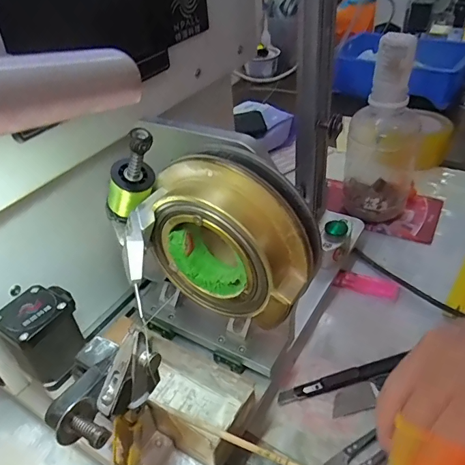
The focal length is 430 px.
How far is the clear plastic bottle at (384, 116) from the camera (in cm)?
47.8
